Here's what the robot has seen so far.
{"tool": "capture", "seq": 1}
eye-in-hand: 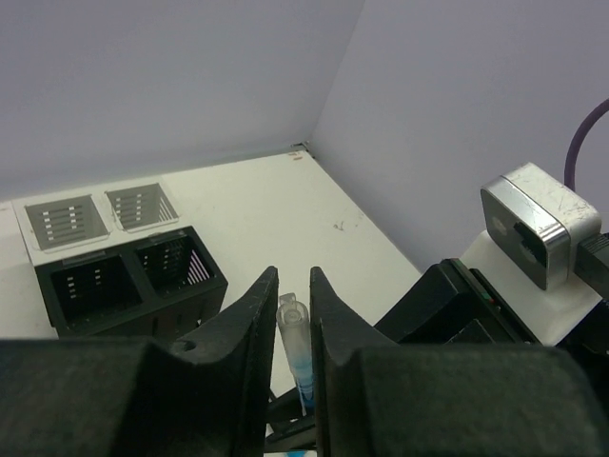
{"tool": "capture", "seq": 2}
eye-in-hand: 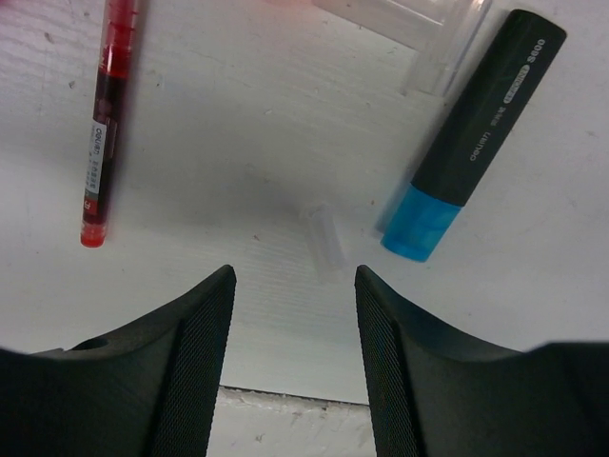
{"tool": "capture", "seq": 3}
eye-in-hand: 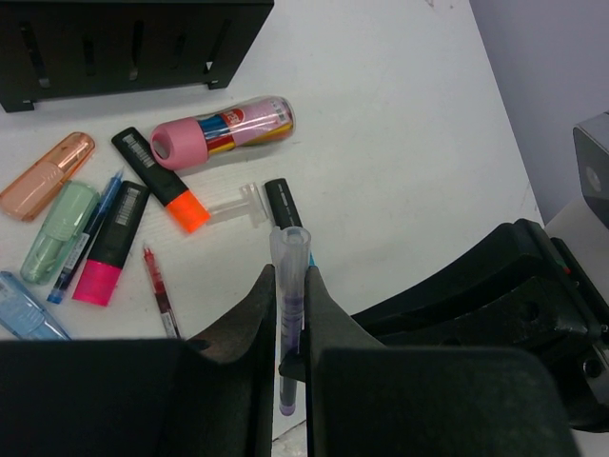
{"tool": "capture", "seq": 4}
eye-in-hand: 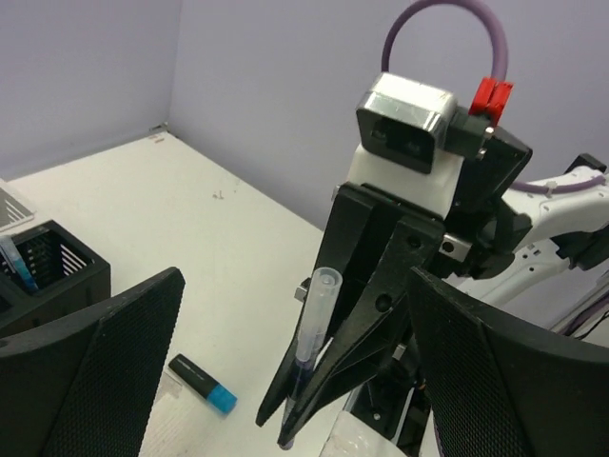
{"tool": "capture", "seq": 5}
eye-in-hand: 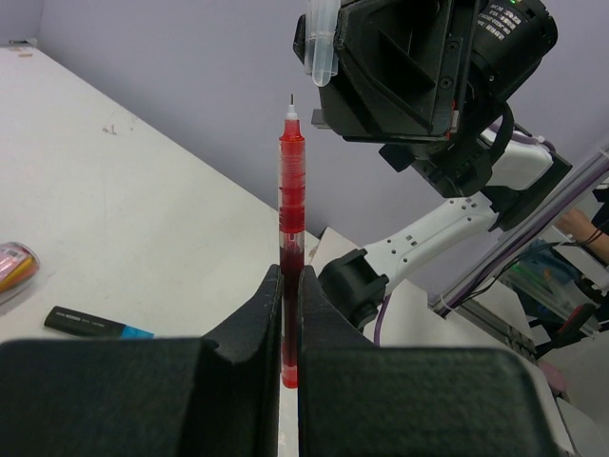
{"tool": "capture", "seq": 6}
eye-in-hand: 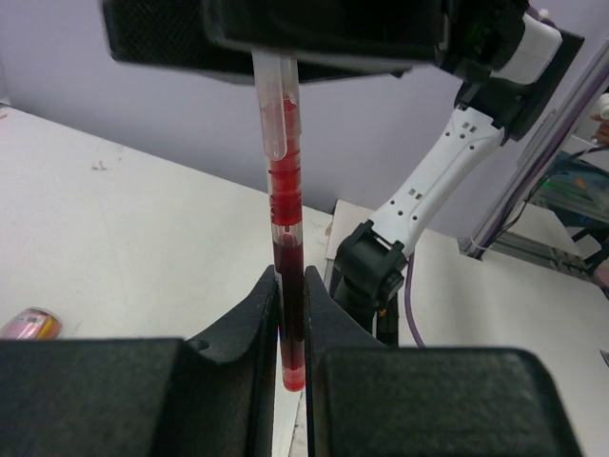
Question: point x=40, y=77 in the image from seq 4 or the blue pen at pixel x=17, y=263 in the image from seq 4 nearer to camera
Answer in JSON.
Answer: {"value": "blue pen at pixel x=17, y=263 in the image from seq 4"}

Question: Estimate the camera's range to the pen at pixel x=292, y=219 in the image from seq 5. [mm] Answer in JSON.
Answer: {"value_mm": 131}

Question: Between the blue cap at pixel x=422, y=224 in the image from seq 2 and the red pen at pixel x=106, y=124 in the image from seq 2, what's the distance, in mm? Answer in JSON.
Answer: {"value_mm": 133}

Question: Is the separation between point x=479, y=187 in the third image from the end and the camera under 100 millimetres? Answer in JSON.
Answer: {"value": false}

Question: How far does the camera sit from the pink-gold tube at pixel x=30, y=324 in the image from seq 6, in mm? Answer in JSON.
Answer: {"value_mm": 368}

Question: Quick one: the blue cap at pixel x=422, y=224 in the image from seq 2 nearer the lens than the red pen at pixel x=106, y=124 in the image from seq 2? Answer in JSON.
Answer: {"value": false}

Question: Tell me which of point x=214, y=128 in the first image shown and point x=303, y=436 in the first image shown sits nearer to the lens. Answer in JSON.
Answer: {"value": "point x=303, y=436 in the first image shown"}

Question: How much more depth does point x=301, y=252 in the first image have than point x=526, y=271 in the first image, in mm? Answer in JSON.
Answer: {"value_mm": 570}

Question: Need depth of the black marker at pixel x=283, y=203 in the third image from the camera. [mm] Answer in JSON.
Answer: {"value_mm": 377}

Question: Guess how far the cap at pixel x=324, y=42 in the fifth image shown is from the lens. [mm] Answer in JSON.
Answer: {"value_mm": 118}

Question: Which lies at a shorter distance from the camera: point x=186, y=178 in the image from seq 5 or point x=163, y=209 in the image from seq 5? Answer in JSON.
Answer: {"value": "point x=163, y=209 in the image from seq 5"}

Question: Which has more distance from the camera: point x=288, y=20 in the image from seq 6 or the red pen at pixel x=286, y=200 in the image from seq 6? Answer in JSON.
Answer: {"value": "red pen at pixel x=286, y=200 in the image from seq 6"}

